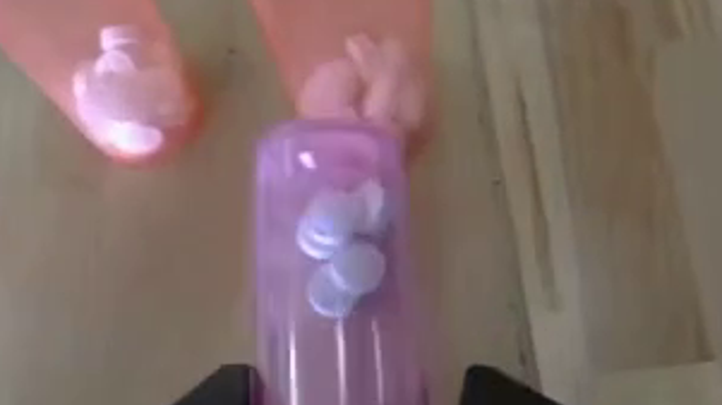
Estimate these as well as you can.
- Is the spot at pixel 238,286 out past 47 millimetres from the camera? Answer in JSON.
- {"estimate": true}
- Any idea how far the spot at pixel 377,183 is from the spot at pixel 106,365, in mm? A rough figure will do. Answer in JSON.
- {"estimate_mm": 51}
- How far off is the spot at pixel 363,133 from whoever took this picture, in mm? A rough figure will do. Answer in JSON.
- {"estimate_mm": 106}
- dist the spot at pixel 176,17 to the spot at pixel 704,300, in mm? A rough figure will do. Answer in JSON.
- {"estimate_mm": 97}
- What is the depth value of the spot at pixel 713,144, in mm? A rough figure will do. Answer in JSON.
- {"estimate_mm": 116}
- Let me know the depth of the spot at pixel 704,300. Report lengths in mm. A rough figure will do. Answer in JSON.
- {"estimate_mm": 108}
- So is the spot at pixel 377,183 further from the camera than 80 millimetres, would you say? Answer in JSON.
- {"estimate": true}
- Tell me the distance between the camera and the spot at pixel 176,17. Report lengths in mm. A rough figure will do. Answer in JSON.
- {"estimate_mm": 139}
